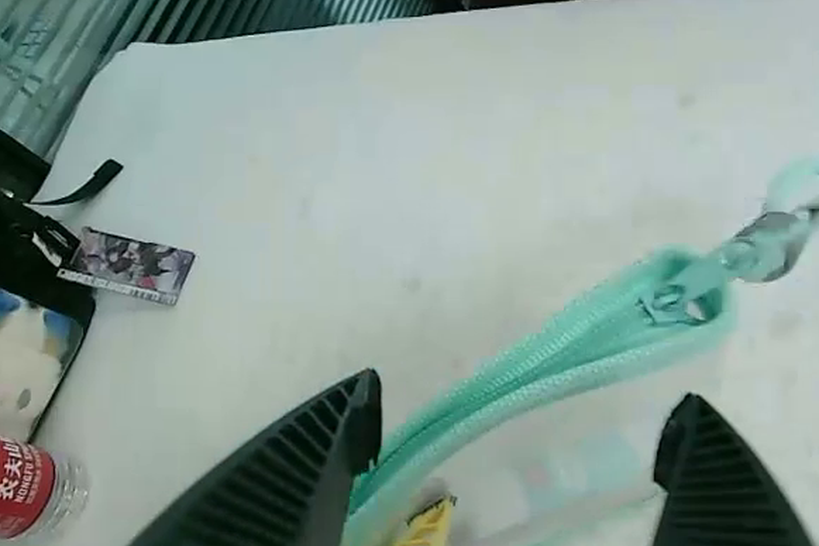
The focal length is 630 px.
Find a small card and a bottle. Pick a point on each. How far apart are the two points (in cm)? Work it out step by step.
Small card: at (130, 261), depth ≈ 55.3 cm
Bottle: at (11, 487), depth ≈ 42.3 cm
Offset across the image ≈ 15.7 cm
Depth offset = 55.3 - 42.3 = 13.0 cm
Straight-line distance = √(offset across the image² + depth offset²) = √(15.7² + 13.0²) = 20.4 cm
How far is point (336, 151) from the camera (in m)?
0.526
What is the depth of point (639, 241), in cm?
40.2
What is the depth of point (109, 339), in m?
0.546
